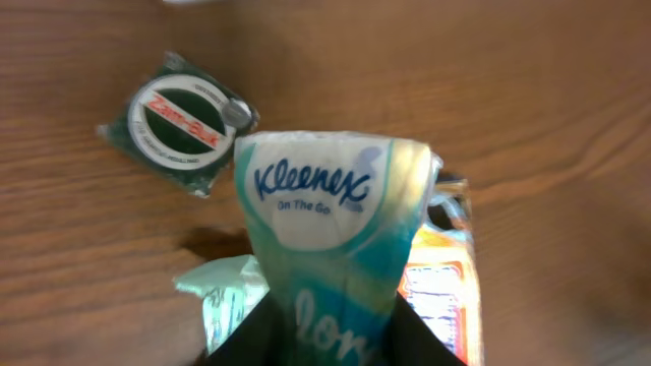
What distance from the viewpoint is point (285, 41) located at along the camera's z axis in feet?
0.77

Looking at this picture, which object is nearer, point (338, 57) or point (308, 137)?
point (308, 137)

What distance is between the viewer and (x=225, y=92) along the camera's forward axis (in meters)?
0.20

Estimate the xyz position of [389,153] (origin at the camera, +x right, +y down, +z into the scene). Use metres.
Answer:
(0.012, -0.006, 0.067)

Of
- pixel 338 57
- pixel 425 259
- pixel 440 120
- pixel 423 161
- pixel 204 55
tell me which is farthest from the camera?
pixel 440 120

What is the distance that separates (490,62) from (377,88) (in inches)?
4.55

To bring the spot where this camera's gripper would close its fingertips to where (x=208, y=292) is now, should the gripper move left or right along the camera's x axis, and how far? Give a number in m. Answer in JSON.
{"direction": "left", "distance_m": 0.060}

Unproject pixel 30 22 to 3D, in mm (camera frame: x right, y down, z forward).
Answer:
(-172, -93, 189)

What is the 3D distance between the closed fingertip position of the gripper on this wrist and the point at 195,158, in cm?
12.4

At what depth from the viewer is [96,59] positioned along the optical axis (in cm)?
19.7

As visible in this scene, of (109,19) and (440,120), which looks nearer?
(109,19)

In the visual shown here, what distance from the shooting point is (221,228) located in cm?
20.7

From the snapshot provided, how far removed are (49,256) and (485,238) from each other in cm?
29.2

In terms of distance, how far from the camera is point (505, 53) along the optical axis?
29.3cm

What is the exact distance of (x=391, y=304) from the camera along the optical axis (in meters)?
0.07

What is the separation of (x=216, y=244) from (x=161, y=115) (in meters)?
0.08

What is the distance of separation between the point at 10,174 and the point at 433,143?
27.1cm

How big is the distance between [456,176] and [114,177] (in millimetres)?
238

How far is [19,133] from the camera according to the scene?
0.597ft

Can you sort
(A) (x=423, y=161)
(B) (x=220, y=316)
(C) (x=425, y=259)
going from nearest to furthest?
1. (A) (x=423, y=161)
2. (B) (x=220, y=316)
3. (C) (x=425, y=259)

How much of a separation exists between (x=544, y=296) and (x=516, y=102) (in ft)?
0.55

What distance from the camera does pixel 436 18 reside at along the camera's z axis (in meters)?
0.28

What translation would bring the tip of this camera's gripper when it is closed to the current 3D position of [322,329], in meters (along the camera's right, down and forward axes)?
(0.000, -0.003, -0.026)

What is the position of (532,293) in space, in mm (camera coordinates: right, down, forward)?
(169, 91, 272)

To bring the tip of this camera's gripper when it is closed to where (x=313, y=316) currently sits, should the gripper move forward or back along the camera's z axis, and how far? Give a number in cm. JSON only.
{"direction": "back", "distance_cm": 2.5}

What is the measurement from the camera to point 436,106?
0.27 m

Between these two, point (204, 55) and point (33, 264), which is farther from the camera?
point (204, 55)
